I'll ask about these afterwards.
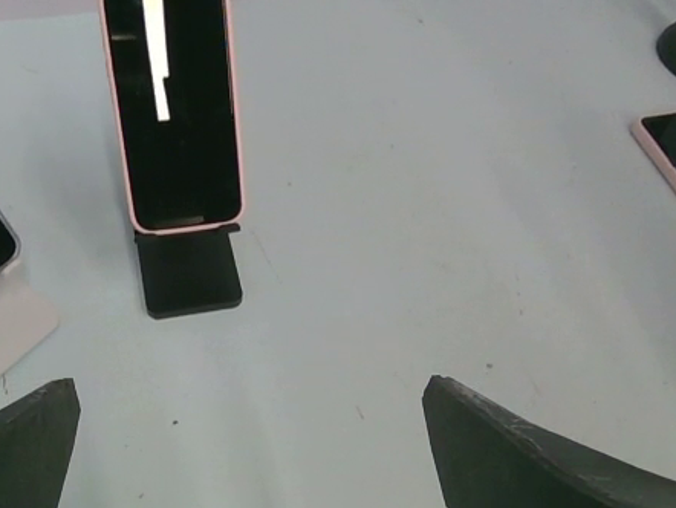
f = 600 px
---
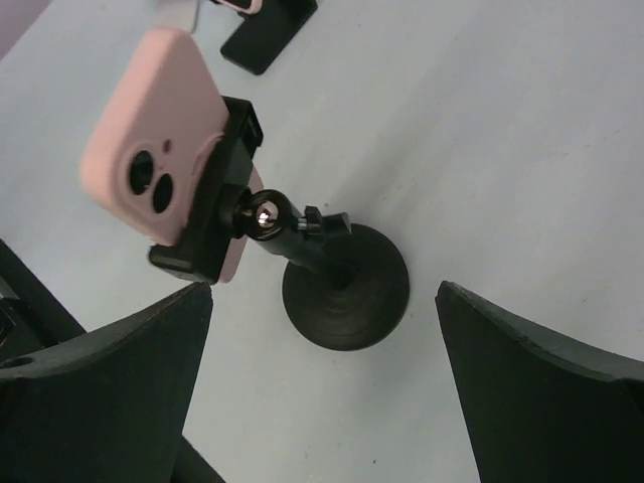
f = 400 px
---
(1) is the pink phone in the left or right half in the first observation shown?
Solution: Left
